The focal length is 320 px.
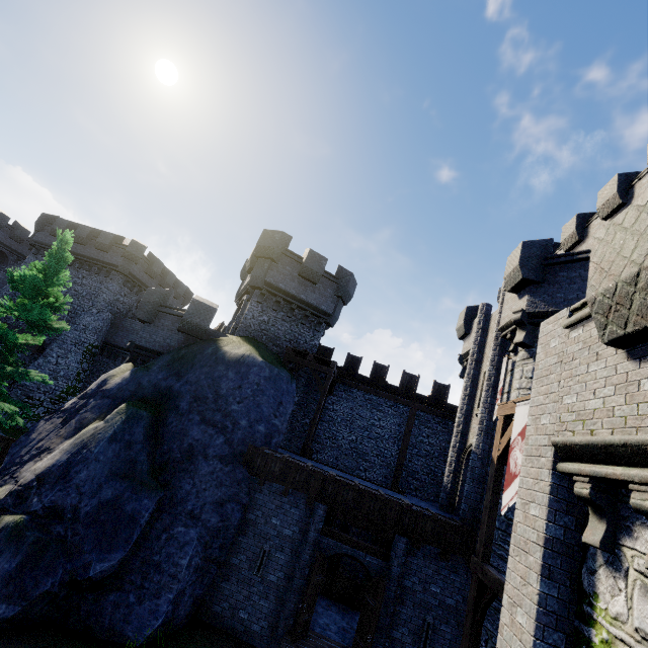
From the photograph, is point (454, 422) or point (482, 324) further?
point (454, 422)

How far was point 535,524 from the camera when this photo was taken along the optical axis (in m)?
5.18

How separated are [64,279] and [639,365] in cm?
1979

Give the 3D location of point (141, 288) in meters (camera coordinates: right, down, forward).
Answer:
(-18.01, -3.54, 31.94)

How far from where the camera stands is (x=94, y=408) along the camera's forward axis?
13.3 metres

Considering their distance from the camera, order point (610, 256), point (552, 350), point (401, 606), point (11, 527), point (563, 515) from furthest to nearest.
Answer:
point (401, 606)
point (11, 527)
point (552, 350)
point (563, 515)
point (610, 256)

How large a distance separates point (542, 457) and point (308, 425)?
15.7 meters

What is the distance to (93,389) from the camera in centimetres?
1438

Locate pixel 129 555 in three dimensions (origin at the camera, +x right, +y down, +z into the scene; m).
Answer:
(-6.14, 7.29, 10.21)

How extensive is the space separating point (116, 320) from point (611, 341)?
3450 cm

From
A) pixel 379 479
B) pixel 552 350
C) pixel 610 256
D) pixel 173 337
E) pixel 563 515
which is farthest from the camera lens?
pixel 379 479

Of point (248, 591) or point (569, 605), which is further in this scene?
point (248, 591)

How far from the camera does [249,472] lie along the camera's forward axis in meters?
12.8

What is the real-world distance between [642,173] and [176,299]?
127 feet

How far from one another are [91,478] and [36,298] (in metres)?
8.77

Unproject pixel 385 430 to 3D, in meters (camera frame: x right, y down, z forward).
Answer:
(3.72, 6.48, 19.66)

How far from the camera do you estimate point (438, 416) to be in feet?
64.7

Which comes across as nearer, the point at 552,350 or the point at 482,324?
the point at 552,350

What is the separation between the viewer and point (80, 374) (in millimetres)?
27047

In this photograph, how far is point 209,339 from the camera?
17297mm

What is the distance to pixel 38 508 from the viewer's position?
9.66 meters

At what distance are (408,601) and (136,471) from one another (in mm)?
10404

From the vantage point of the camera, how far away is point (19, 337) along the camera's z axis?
48.6 ft
